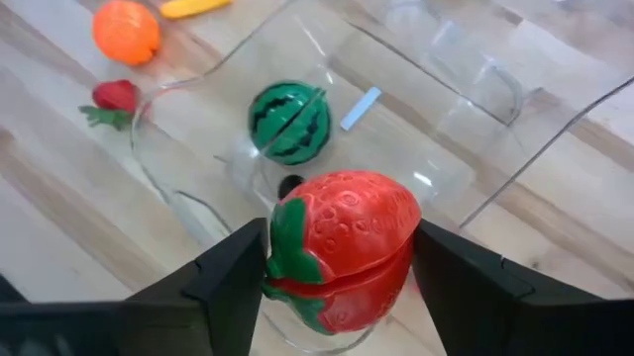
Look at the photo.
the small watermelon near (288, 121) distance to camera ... 21 cm
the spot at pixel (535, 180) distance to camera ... 25 cm
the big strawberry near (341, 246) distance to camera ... 8 cm
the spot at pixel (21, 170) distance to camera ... 29 cm
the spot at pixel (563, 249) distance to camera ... 24 cm
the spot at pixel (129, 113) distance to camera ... 28 cm
